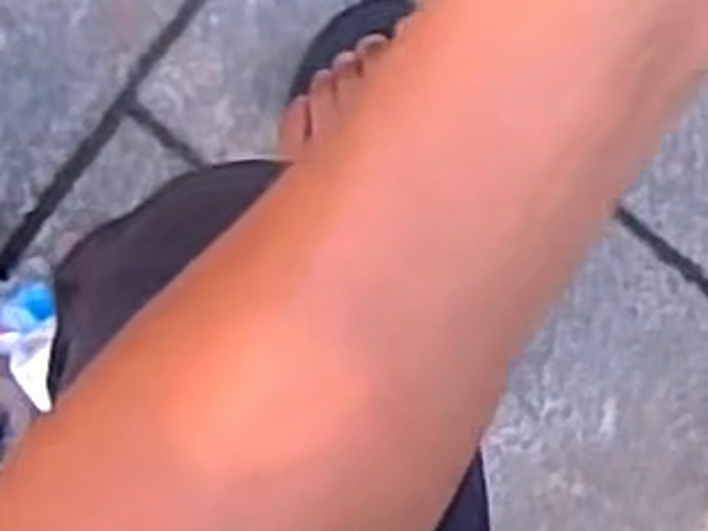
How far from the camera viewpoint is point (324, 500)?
1.104ft

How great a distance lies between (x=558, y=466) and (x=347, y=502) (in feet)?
1.862

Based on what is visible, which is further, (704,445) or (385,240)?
(704,445)

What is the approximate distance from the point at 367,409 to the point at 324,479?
0.060 feet

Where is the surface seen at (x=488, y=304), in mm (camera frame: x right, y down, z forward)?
(30, 9, 342)

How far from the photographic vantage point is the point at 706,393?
2.885ft

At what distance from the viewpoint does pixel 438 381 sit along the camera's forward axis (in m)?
0.344

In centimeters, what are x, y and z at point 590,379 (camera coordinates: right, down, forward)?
(13.9, 6.7, 89.1)

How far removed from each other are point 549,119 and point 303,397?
7.9 centimetres

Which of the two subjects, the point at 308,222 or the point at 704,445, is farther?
the point at 704,445

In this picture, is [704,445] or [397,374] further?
[704,445]

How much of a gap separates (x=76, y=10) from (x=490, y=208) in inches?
25.30

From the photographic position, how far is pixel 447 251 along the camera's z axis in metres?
0.327

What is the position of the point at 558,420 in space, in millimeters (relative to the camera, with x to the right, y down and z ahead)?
(121, 91, 893)

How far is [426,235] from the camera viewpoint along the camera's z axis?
0.325 m

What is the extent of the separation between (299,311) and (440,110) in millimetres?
52

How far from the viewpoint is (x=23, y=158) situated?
0.928 meters

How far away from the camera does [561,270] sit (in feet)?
1.162

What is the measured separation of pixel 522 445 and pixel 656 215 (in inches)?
6.14

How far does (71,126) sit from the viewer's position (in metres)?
0.929

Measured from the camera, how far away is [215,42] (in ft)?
3.013
